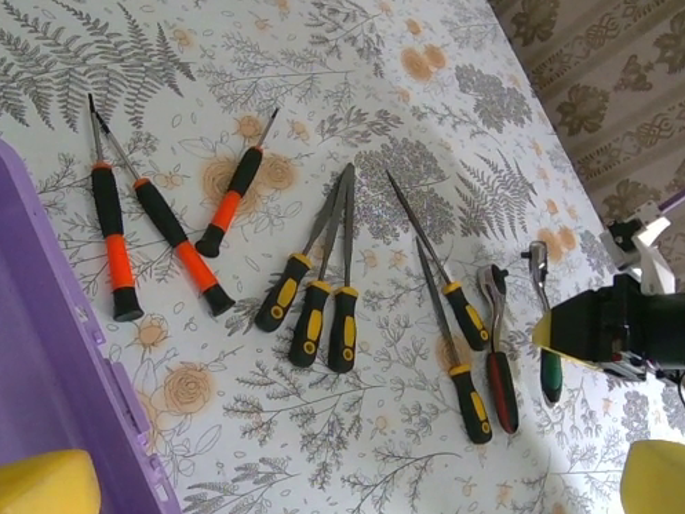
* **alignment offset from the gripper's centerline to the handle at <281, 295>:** 46 mm left, 92 mm down
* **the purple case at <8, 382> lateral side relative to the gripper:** Left
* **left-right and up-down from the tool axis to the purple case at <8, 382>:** 167 mm left, 86 mm down
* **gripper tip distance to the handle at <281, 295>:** 260 mm
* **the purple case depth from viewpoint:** 257 mm
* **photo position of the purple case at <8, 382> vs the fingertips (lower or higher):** Higher
